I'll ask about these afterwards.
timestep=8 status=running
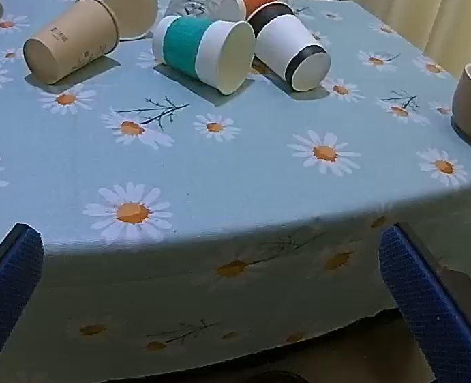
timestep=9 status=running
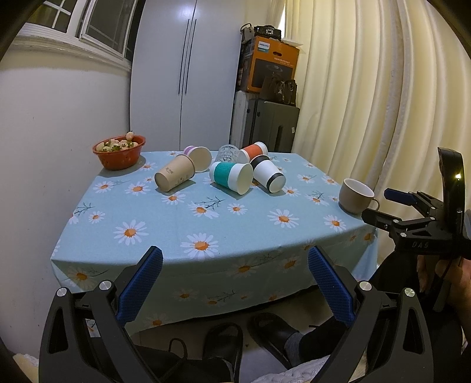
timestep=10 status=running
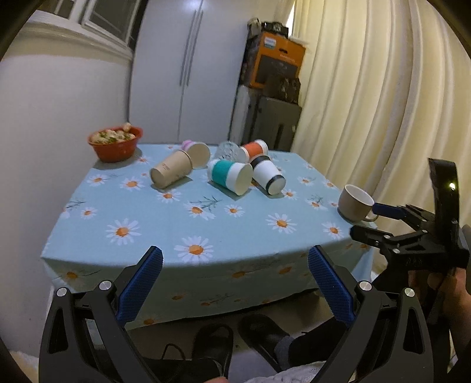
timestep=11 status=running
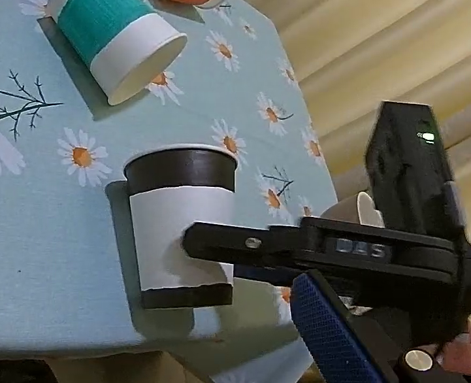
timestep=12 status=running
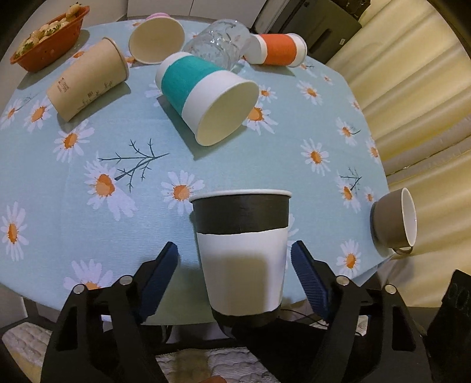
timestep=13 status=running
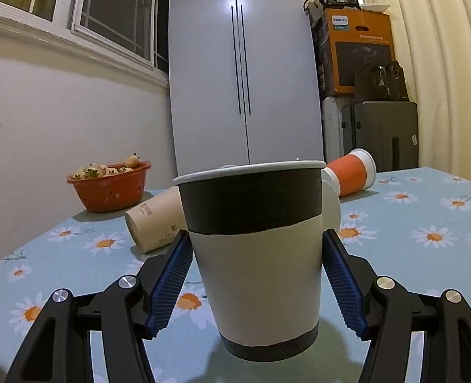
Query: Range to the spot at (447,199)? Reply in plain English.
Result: Seen from the camera, the spot at (447,199) lies at a depth of 0.283 m.
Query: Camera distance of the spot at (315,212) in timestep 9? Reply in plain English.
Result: The camera sees the spot at (315,212) in timestep 9 at a depth of 0.411 m.
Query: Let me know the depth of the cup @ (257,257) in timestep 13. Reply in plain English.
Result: Seen from the camera, the cup @ (257,257) in timestep 13 lies at a depth of 0.090 m.
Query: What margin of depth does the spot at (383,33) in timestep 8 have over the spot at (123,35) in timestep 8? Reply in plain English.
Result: The extra depth of the spot at (383,33) in timestep 8 over the spot at (123,35) in timestep 8 is 0.189 m.
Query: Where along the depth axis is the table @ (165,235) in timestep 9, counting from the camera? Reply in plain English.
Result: The photo places the table @ (165,235) in timestep 9 at a depth of 0.290 m.
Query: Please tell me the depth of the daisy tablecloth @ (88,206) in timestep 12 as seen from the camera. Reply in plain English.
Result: The depth of the daisy tablecloth @ (88,206) in timestep 12 is 0.123 m.
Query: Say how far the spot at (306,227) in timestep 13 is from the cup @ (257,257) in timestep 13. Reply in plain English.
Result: In the real scene, the spot at (306,227) in timestep 13 and the cup @ (257,257) in timestep 13 are separated by 0.022 m, point to point.
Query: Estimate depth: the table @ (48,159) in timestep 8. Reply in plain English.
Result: The table @ (48,159) in timestep 8 lies at roughly 0.306 m from the camera.
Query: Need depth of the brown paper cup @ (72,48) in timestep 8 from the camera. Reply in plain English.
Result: The brown paper cup @ (72,48) in timestep 8 has a depth from the camera of 0.362 m.
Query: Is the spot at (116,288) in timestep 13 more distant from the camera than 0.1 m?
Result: no
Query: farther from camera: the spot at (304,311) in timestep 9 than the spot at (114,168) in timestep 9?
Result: yes
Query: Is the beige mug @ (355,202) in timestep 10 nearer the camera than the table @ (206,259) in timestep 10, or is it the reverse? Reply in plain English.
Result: In the comparison between the beige mug @ (355,202) in timestep 10 and the table @ (206,259) in timestep 10, the closer to the camera is the table.
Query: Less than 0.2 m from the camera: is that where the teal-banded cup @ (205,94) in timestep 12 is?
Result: yes
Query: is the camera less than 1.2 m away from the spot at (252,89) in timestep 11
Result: yes
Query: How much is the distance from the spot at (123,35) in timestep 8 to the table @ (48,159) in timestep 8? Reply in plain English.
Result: Between the spot at (123,35) in timestep 8 and the table @ (48,159) in timestep 8, the distance is 0.230 m.
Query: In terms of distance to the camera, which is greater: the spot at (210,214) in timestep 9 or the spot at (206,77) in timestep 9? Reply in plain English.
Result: Measured from the camera, the farther of the spot at (210,214) in timestep 9 and the spot at (206,77) in timestep 9 is the spot at (206,77) in timestep 9.
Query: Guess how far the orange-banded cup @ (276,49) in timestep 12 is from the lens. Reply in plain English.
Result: The orange-banded cup @ (276,49) in timestep 12 lies at roughly 0.208 m from the camera.
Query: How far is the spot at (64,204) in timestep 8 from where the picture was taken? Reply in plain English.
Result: The estimated depth of the spot at (64,204) in timestep 8 from the camera is 0.278 m.
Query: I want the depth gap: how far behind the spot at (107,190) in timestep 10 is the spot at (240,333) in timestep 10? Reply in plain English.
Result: With the spot at (107,190) in timestep 10 set to zero depth, the spot at (240,333) in timestep 10 sits at 0.146 m.
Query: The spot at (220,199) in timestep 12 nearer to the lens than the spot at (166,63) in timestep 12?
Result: yes
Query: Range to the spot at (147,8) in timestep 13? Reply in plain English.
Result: Measured from the camera, the spot at (147,8) in timestep 13 is 1.219 m away.
